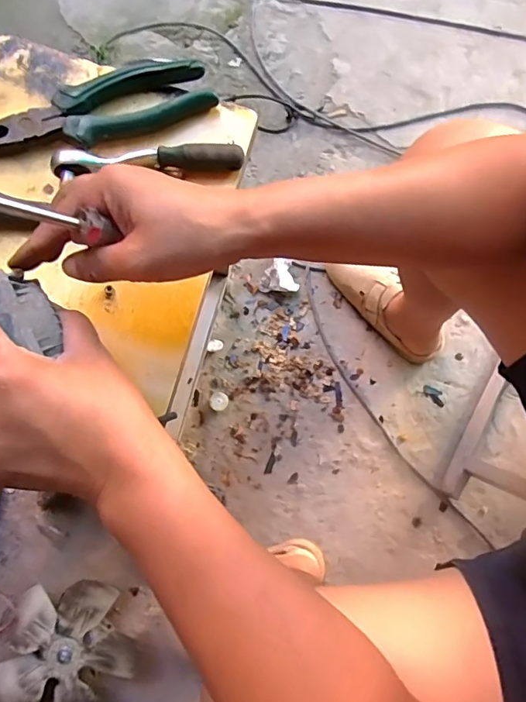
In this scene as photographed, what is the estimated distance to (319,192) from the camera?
10.94 inches

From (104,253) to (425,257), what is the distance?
0.203 meters

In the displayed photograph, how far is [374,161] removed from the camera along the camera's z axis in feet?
2.918

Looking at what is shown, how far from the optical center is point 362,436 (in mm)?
786

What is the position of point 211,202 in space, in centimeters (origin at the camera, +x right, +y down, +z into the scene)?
(-2.9, -8.5, 27.0)

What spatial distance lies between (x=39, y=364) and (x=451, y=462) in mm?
697

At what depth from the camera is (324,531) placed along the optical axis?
761mm

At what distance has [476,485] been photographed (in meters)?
0.799

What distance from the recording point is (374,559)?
753mm

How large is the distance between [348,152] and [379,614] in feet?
2.550

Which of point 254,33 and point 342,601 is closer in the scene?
point 342,601

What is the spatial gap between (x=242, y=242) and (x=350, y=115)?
29.83 inches

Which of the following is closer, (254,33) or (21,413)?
(21,413)

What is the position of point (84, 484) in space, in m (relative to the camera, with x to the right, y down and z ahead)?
(-0.094, 0.070, 0.256)

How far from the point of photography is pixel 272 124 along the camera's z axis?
2.908ft

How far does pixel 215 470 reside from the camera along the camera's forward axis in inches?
30.39

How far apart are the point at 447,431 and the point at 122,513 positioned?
66.4 cm

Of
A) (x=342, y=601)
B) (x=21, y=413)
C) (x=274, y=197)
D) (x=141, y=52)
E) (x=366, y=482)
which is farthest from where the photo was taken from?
(x=141, y=52)

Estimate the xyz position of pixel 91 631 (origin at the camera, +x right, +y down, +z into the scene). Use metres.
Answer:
(-0.234, 0.379, 0.669)

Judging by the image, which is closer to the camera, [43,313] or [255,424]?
[43,313]

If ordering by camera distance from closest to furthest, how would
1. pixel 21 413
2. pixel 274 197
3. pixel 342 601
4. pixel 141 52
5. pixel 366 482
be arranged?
pixel 21 413, pixel 274 197, pixel 342 601, pixel 366 482, pixel 141 52

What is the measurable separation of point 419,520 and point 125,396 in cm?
65.0

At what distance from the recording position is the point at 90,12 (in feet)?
3.098
